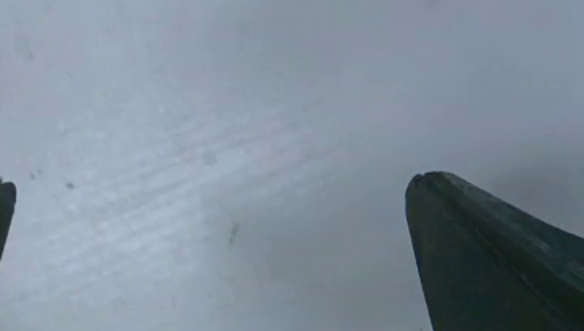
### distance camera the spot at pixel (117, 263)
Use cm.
roughly 24.4 cm

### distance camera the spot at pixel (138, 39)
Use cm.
roughly 24.7 cm

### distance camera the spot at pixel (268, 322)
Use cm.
roughly 23.8 cm

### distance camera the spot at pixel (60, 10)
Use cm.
roughly 25.1 cm

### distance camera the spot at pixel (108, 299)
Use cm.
roughly 24.4 cm

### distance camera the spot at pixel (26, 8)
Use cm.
roughly 25.2 cm

